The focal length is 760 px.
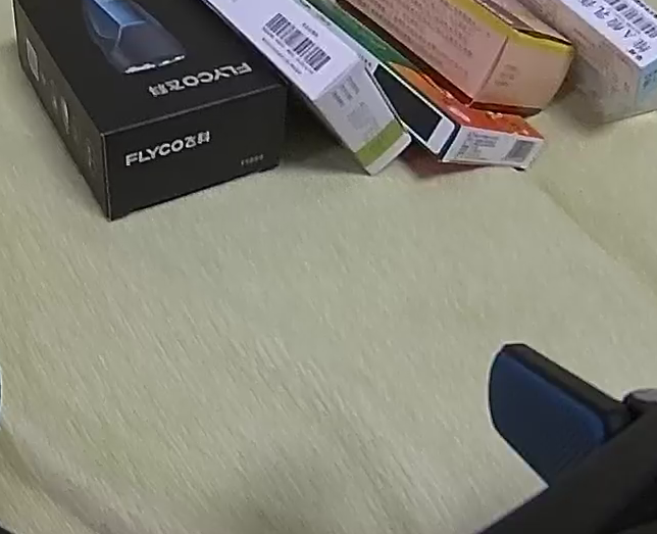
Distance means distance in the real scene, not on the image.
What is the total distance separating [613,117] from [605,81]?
2.8 centimetres

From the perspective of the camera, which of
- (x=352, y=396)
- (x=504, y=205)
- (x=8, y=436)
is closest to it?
(x=8, y=436)

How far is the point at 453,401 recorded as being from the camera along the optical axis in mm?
266

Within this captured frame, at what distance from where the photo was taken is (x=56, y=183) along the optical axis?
0.296 m

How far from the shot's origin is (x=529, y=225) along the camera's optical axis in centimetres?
34.0

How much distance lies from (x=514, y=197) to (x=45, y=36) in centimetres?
22.3

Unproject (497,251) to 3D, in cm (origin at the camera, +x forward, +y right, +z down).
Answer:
(32.3, 7.3, -0.6)

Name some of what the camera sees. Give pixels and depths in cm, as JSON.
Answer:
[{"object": "black FLYCO box", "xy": [145, 95], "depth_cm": 27.3}, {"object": "peach box", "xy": [451, 18], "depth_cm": 34.1}]

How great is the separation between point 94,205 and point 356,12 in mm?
178

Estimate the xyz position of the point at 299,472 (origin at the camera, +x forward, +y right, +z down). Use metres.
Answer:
(0.239, -0.008, 0.066)

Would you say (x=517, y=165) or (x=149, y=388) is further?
(x=517, y=165)

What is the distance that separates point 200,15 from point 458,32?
0.120m

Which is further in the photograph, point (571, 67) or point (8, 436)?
point (571, 67)

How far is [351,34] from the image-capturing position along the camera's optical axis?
1.152ft

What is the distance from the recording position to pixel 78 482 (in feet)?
0.730

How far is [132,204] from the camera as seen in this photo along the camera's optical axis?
0.941ft

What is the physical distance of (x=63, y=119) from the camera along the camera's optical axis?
0.294 m

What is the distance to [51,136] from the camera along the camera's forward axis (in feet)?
1.024
